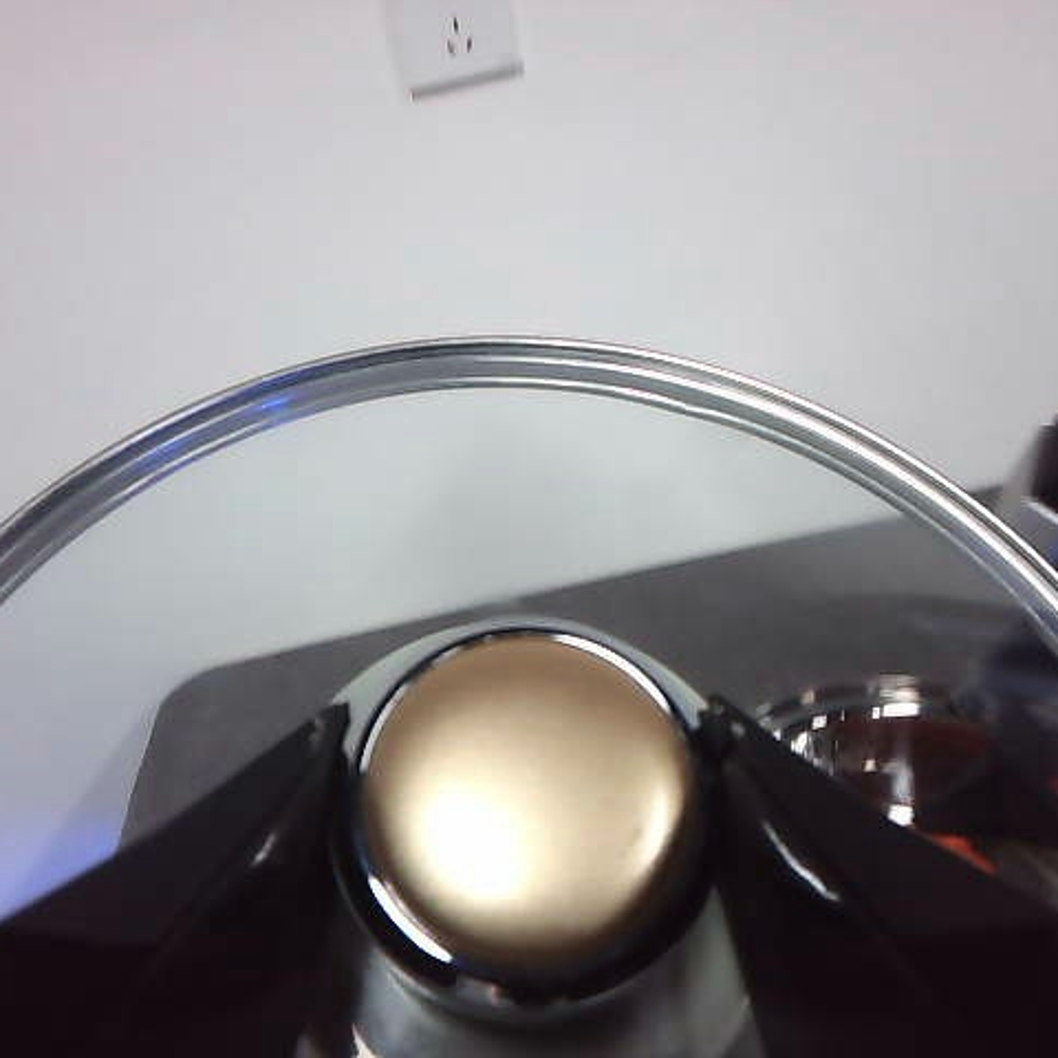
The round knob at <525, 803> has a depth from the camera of 108 millimeters.
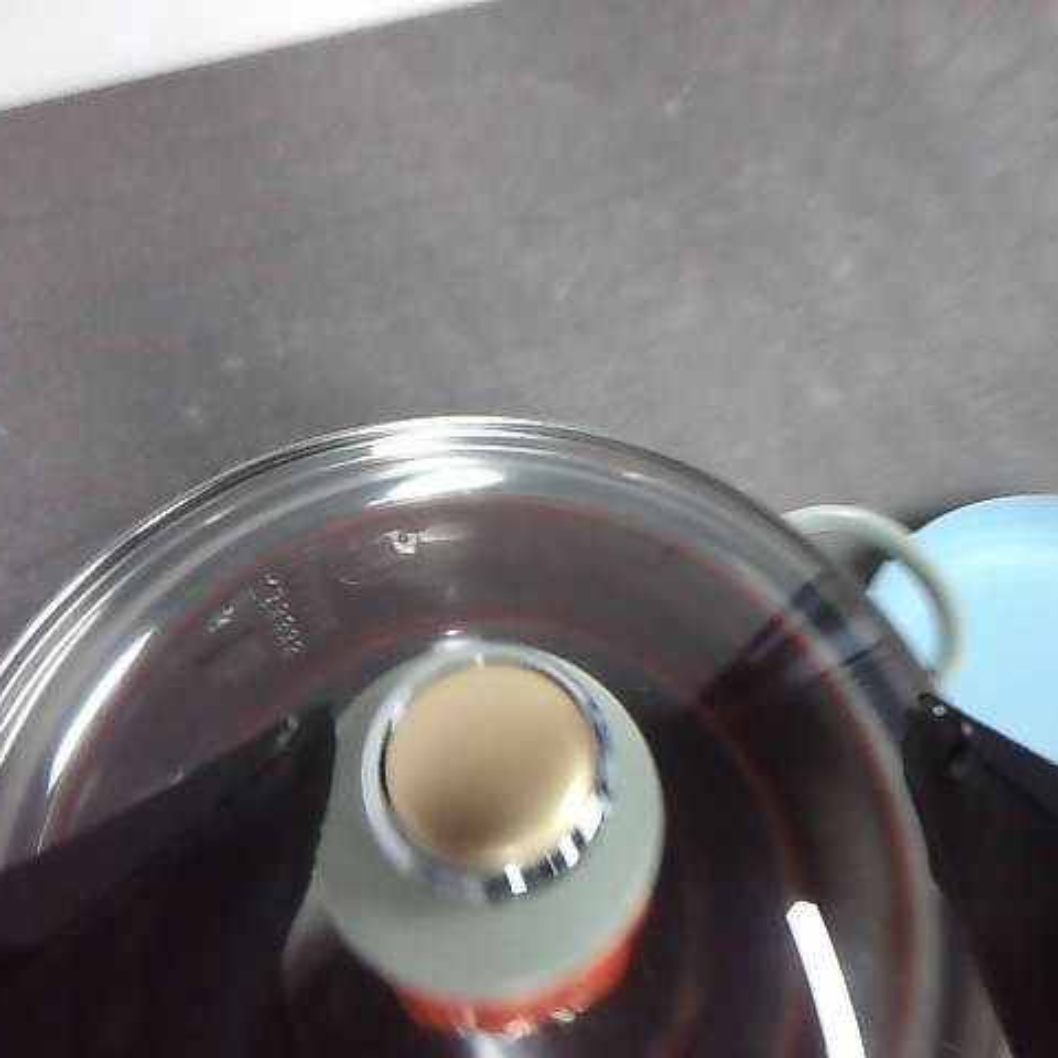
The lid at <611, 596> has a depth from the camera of 293 millimeters.
